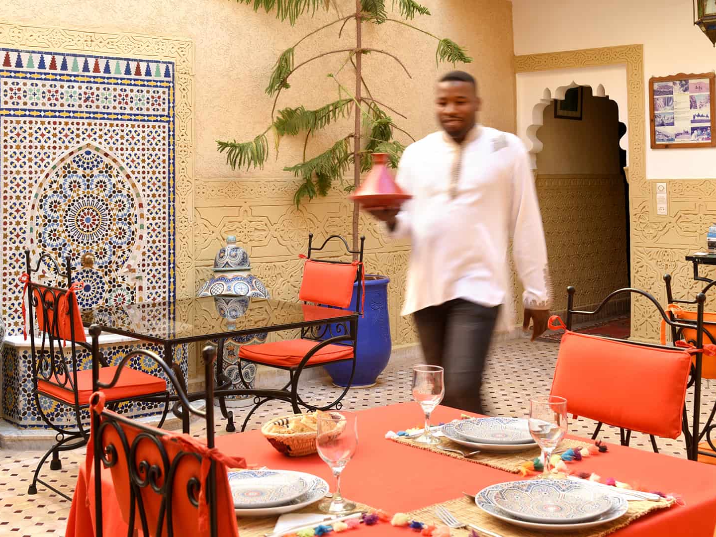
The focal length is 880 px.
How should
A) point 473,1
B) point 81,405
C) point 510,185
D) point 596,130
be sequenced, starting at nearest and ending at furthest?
1. point 510,185
2. point 81,405
3. point 473,1
4. point 596,130

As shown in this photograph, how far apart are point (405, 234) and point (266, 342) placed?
339 centimetres

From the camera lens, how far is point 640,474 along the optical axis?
186cm

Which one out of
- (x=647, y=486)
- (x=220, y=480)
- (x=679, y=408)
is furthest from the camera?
(x=679, y=408)

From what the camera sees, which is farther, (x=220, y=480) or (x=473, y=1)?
(x=473, y=1)

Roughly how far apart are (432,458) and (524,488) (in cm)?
32

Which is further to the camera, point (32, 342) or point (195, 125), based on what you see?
point (195, 125)

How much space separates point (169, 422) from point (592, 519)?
13.5 feet

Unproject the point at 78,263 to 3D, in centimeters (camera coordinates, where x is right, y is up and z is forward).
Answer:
(-176, 3, 551)

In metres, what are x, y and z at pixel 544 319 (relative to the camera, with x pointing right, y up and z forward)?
(0.65, -0.18, 3.09)

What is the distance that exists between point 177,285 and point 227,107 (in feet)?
4.28

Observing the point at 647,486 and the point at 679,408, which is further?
the point at 679,408

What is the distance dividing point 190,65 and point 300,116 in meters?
0.90

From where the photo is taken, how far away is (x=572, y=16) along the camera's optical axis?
8.04m

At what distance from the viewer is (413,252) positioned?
3193 millimetres

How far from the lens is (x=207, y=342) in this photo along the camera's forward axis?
18.2ft

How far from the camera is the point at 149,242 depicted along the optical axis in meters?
5.82

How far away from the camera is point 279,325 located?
409cm

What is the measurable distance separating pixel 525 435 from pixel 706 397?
14.6 ft

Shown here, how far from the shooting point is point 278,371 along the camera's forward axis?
6.47 metres

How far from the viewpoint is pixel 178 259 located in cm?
598

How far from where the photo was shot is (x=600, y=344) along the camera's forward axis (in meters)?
2.54

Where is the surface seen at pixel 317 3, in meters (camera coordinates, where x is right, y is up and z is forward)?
(-0.30, 1.96, 6.52)
